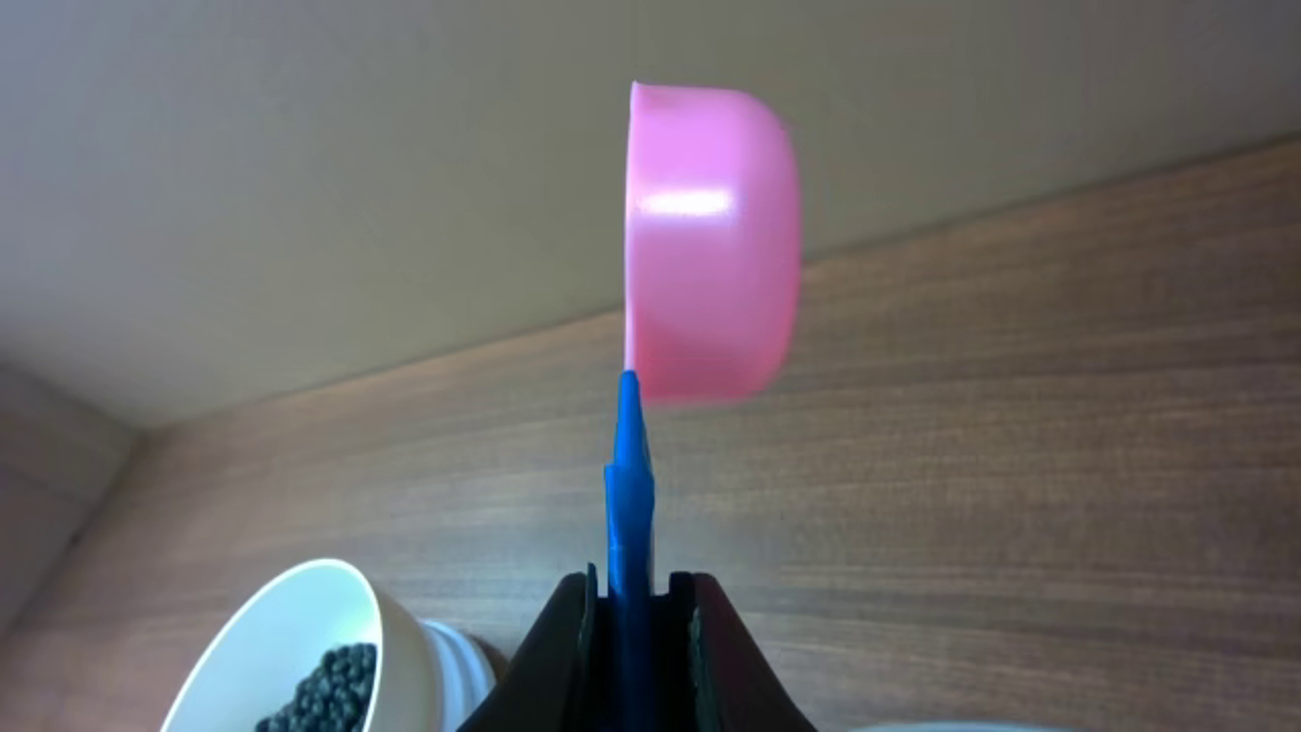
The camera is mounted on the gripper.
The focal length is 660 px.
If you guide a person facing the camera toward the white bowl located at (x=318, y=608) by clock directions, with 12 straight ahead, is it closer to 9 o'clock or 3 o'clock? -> 3 o'clock
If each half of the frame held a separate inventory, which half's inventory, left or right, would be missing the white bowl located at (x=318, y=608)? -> Right
